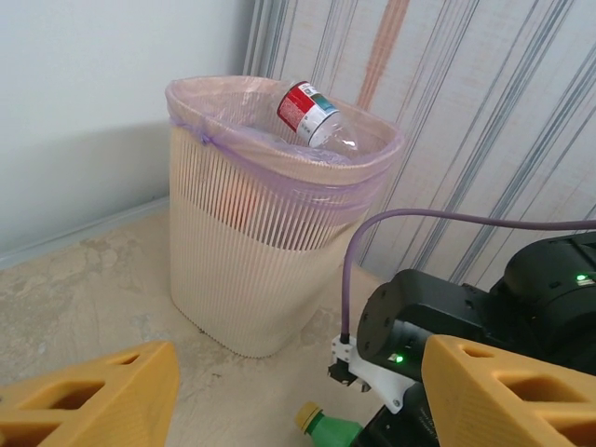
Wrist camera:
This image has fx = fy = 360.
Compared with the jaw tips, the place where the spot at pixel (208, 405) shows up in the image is lower.
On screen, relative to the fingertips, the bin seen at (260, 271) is higher.
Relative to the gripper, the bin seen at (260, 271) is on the left.
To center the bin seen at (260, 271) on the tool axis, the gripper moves 4cm to the left and 14cm down.
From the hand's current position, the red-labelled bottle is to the right.
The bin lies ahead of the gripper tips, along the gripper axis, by 25cm.
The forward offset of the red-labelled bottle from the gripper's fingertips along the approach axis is 42cm.
